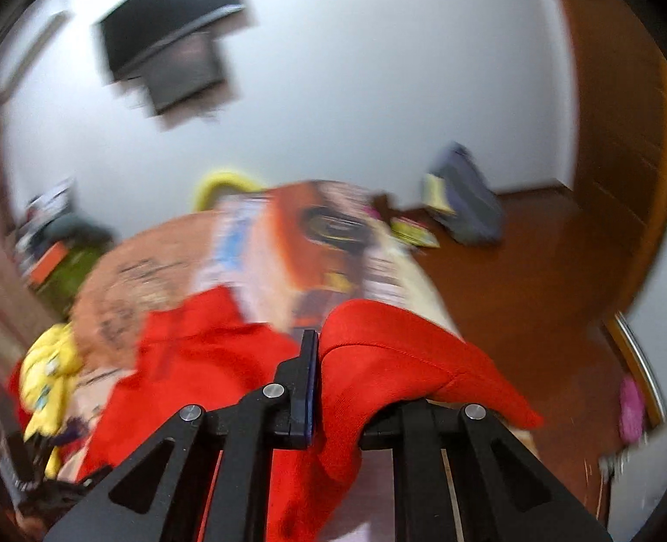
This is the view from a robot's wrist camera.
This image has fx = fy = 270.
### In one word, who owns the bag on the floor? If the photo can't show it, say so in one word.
Unknown

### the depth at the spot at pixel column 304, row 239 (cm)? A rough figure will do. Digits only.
49

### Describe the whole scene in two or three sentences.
A black two-fingered gripper is holding part of a red cloth over a bed-like surface covered with patterned fabric. Behind it are a pale wall with a dark screen mounted on it, a brown floor with a grey bag, and a brown door on the right. A yellow toy-like object and some clutter are at the left.

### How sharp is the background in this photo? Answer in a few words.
Soft and blurry

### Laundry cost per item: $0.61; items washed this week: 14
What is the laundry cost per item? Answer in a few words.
$0.61 per item

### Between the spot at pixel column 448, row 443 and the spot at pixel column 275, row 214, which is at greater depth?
spot at pixel column 275, row 214

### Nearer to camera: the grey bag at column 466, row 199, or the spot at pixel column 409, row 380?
spot at pixel column 409, row 380

